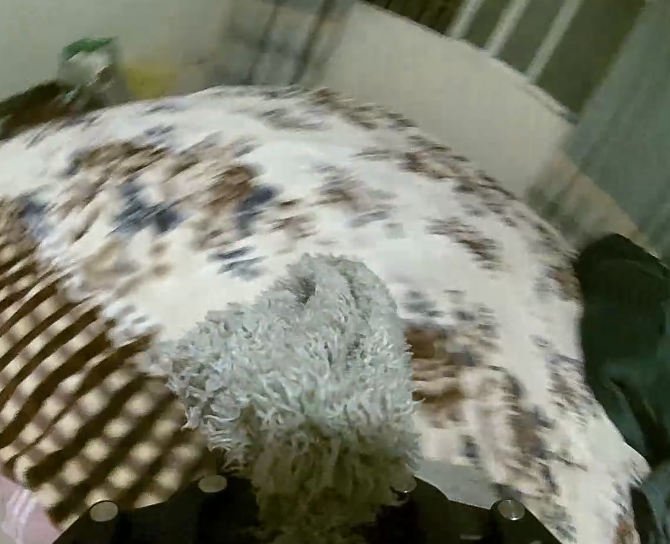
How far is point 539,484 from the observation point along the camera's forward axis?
1.276ft

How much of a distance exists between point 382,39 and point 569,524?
6.664ft

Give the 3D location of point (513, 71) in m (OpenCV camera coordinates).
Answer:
(0.900, -1.027, 1.421)

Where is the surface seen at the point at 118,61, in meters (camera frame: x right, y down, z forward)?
(-0.808, -0.867, 1.034)

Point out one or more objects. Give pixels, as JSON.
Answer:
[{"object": "pants", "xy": [301, 368]}, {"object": "dark green garment", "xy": [652, 368]}]

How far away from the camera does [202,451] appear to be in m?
0.25

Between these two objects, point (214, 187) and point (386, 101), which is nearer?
point (214, 187)

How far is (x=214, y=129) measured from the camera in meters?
0.71

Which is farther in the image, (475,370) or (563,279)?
(563,279)

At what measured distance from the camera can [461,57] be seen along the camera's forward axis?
1.50 meters

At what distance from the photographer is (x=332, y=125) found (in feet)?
3.56

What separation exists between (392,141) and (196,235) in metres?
0.97

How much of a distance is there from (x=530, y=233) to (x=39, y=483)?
1.41 m

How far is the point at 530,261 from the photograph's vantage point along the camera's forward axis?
0.98m

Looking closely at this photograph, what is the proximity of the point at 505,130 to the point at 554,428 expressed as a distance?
150.2 centimetres

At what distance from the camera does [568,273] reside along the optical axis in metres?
1.08

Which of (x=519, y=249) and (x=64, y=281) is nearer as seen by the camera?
(x=64, y=281)

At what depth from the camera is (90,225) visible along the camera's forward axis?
36.3cm
